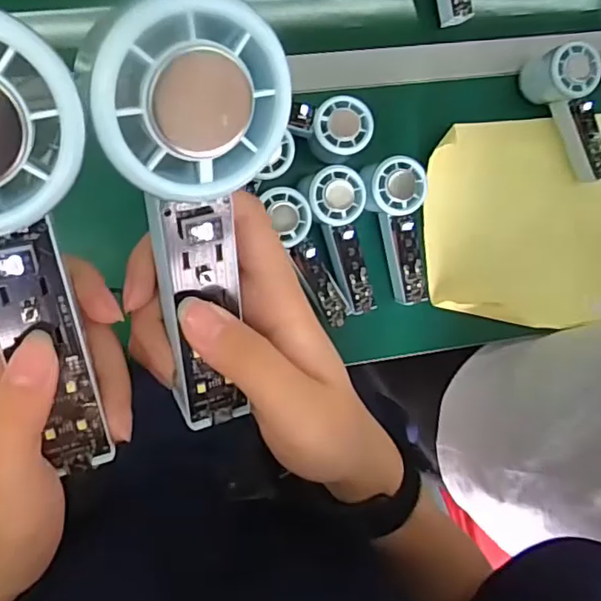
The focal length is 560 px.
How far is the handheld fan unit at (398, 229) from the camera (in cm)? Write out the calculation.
Edge pixels: (391, 156), (416, 304)
Actual span: about 15.5 cm
Span in the image = sqrt((416 - 391)^2 + (304 - 156)^2) = 150 px
Depth = focal length * actual span / span in the image = 560 * 15.5 / 150 = 57.9 cm
